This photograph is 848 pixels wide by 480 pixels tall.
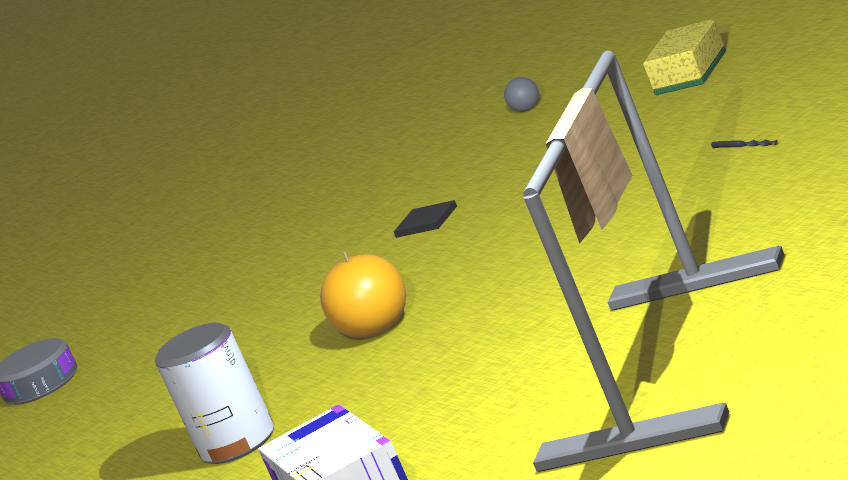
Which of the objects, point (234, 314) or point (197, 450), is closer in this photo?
point (197, 450)

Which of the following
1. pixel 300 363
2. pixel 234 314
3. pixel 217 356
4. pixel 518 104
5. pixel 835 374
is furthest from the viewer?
pixel 518 104

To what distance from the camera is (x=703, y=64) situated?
2823 millimetres

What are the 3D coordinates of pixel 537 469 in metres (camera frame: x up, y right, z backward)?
(-0.184, 0.091, -2.096)

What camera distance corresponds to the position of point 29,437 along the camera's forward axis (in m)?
2.63

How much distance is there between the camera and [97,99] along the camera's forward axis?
381.6 cm

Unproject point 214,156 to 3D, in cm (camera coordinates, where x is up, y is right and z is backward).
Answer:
(10.5, -26.4, -330.1)

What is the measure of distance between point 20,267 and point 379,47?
0.59m

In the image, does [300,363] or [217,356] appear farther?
[300,363]

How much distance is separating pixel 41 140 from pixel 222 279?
0.95 m

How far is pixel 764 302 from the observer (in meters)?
2.23

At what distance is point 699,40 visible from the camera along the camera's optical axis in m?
2.83

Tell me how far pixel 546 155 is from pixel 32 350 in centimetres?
88.9

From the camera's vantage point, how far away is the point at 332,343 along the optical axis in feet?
8.34

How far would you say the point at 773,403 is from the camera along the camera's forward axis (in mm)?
2047

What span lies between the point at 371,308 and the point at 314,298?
21.2 cm

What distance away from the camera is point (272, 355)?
257.5cm
